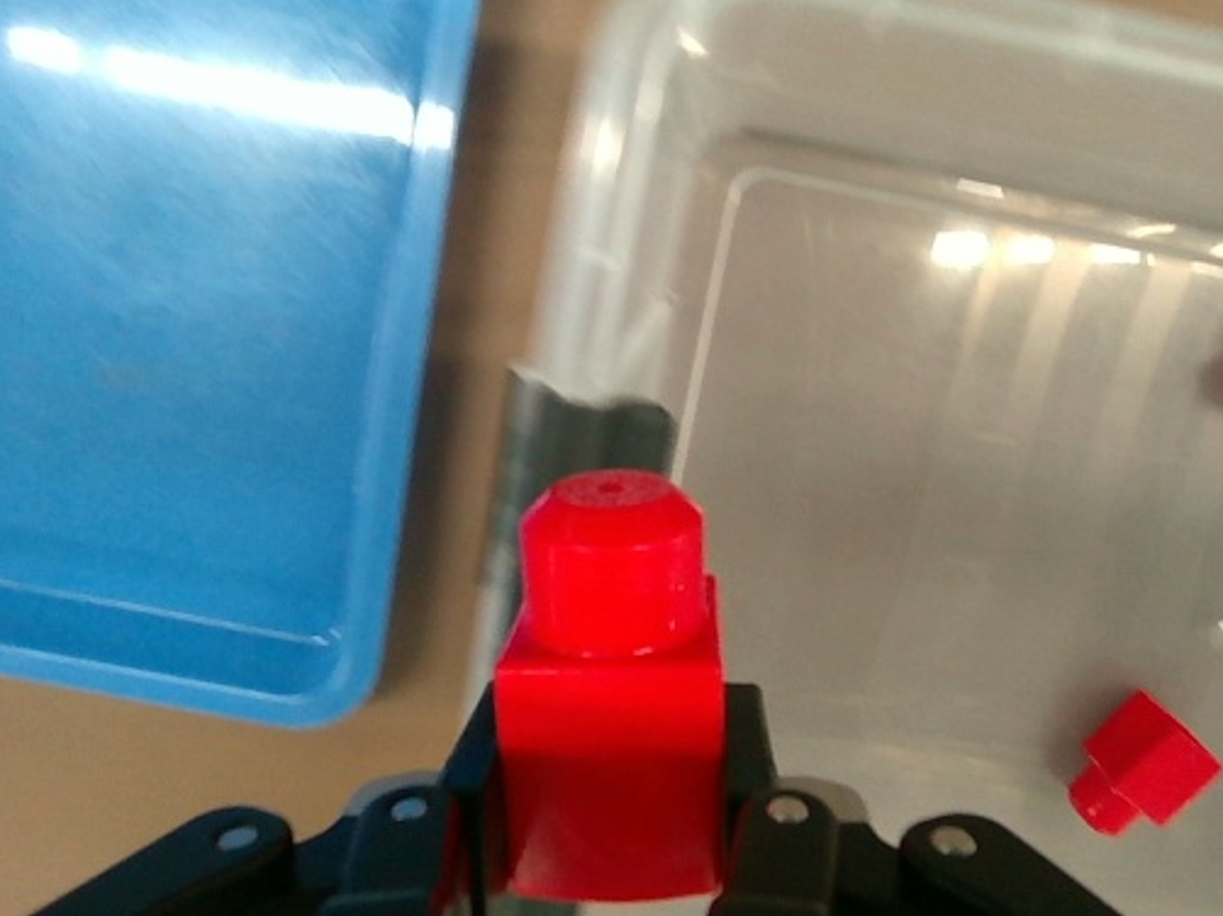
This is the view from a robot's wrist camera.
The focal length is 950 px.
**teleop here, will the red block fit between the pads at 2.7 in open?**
yep

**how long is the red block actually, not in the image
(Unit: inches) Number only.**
2.4

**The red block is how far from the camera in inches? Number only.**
5.1

